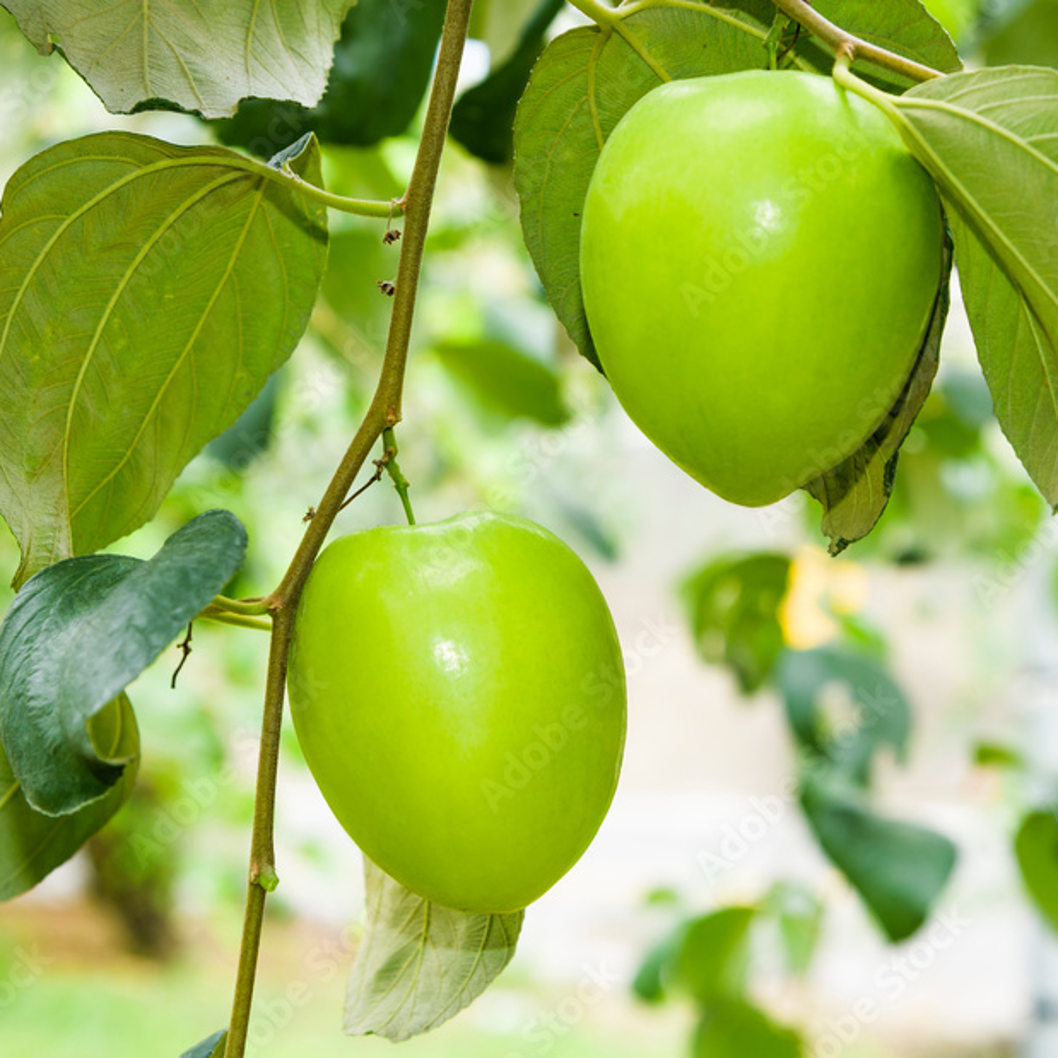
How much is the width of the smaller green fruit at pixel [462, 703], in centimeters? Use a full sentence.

A gripper closing on the smaller green fruit at pixel [462, 703] needs an opening of about 4.3 centimeters.

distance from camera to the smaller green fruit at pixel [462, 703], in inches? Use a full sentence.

Relative to the camera, the smaller green fruit at pixel [462, 703] sits at a depth of 10.0 inches.

